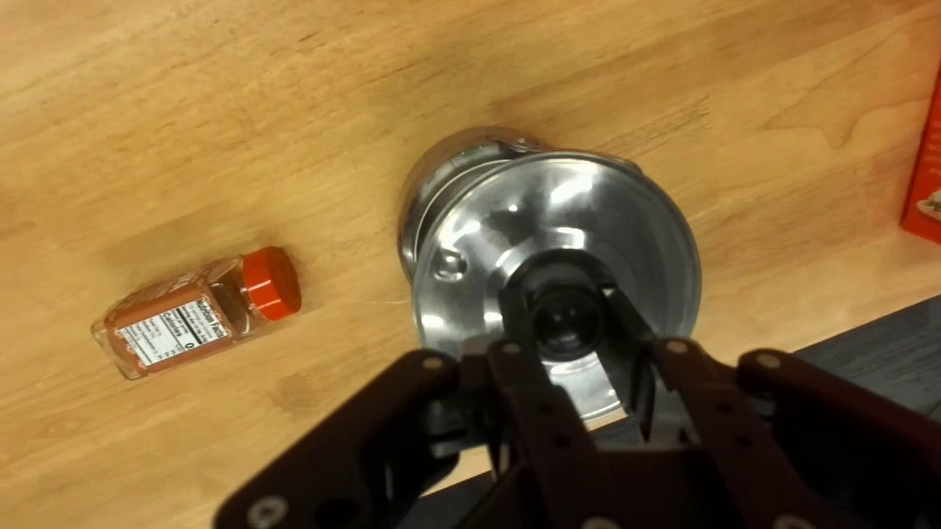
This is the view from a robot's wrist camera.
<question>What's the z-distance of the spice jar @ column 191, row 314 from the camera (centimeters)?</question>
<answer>30.4</answer>
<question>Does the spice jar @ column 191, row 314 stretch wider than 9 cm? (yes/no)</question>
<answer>no</answer>
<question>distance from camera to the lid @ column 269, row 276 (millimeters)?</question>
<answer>308</answer>
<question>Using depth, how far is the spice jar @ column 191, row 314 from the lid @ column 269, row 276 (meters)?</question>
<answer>0.048</answer>
